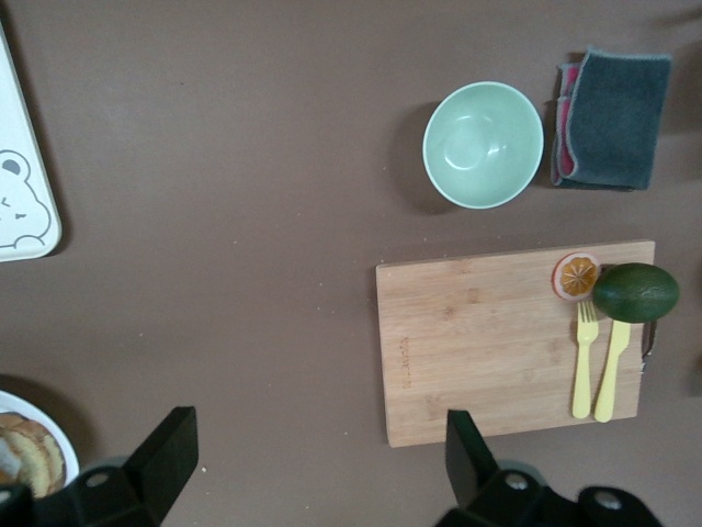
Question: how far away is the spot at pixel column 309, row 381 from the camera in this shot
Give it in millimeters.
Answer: around 522 mm

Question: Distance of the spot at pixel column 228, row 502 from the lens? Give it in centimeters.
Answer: around 55.9 cm

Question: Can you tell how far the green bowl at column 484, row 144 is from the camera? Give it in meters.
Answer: around 0.449 m

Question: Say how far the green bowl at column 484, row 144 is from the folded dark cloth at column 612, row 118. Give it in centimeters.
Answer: around 14.0 cm

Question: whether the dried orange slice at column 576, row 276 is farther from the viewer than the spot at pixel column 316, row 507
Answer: no

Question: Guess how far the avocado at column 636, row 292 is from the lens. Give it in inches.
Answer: around 17.4 in

